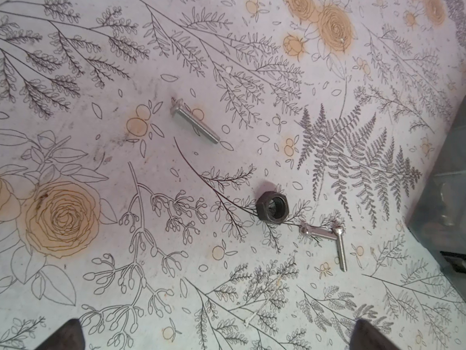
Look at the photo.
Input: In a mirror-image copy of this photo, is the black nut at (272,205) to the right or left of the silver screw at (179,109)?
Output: Left.
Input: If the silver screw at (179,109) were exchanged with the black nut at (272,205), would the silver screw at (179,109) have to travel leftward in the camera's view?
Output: No.
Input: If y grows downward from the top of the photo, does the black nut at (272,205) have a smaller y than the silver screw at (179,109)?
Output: No.
